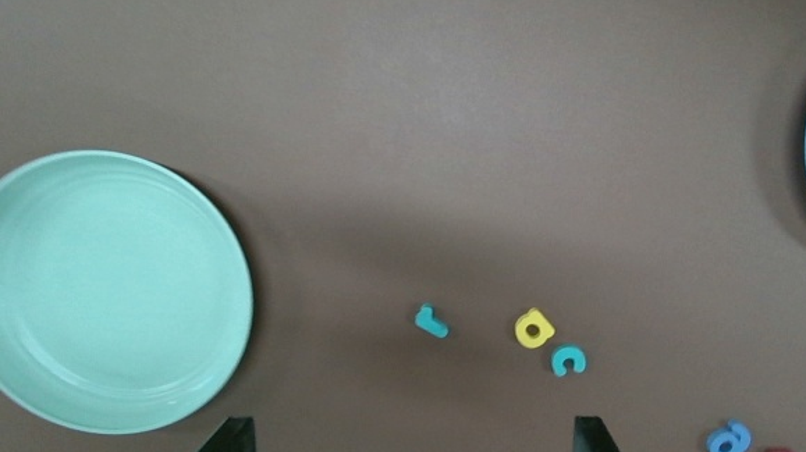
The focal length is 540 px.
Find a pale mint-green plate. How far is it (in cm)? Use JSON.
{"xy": [128, 301], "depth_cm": 38.5}
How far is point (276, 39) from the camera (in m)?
0.37
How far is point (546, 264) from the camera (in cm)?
39.3
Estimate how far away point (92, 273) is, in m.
0.38
